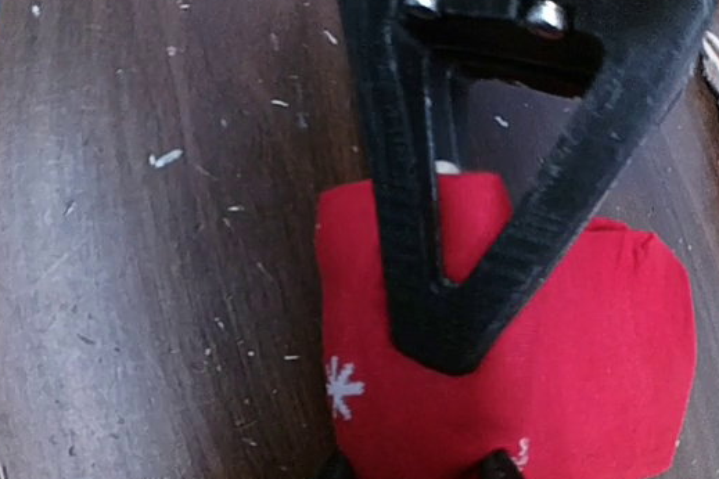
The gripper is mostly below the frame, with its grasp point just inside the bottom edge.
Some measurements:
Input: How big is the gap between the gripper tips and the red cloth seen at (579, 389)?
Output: Approximately 54 mm
